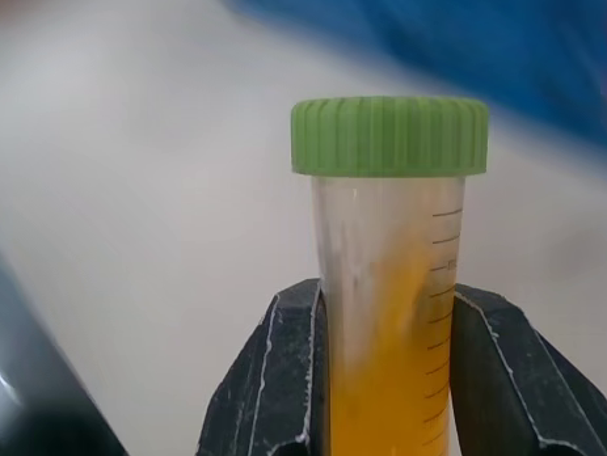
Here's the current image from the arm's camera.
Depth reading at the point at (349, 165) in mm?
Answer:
78 mm.
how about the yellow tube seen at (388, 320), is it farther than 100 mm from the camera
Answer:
No.
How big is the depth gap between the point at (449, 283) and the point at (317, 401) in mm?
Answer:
24 mm.
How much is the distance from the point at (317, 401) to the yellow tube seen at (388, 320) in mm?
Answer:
24 mm.
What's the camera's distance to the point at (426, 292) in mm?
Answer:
82 mm.
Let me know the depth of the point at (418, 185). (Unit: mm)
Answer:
78 mm.
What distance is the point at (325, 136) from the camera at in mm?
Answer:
80 mm.
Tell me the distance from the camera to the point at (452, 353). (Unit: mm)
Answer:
92 mm.
